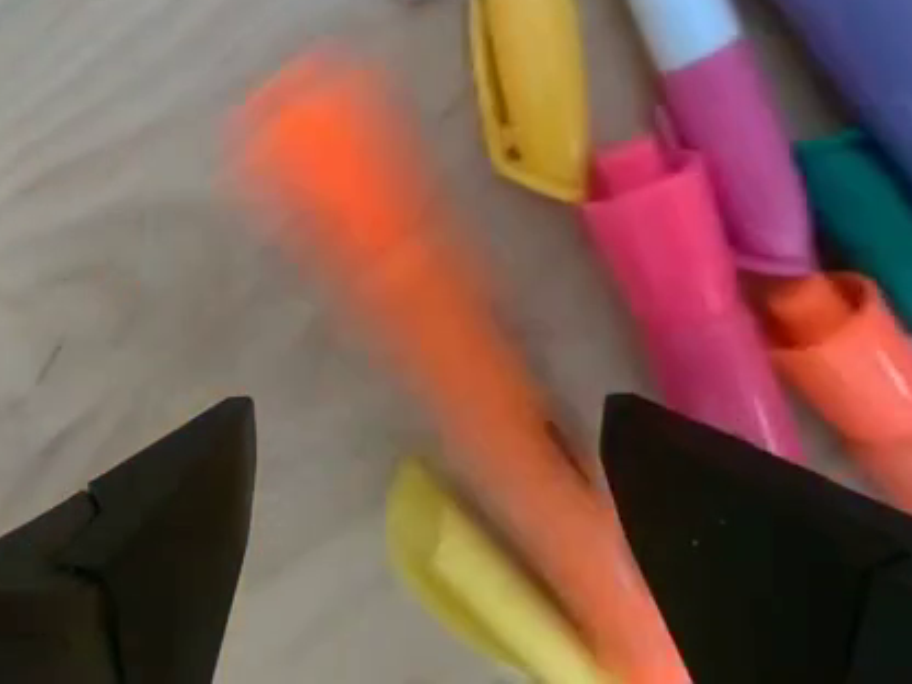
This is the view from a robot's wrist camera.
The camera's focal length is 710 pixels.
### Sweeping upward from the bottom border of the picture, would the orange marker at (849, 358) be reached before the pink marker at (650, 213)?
yes

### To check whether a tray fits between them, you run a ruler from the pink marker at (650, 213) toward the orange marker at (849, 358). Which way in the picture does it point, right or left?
right

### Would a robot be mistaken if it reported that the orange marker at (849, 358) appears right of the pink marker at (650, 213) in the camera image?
no

